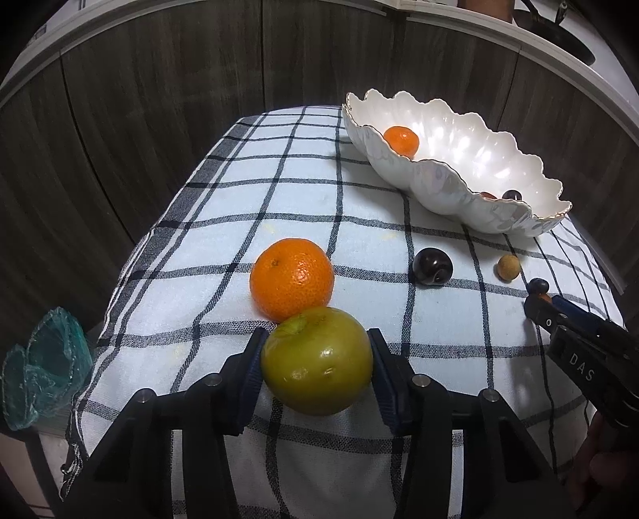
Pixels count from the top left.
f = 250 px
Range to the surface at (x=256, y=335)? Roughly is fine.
I'd estimate 10 centimetres.
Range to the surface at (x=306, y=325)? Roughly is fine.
I'd estimate 9 centimetres.
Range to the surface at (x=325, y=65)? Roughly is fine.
I'd estimate 46 centimetres.
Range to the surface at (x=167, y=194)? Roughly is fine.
I'd estimate 46 centimetres.
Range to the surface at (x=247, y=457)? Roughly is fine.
I'd estimate 9 centimetres.
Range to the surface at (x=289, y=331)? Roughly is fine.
I'd estimate 9 centimetres.
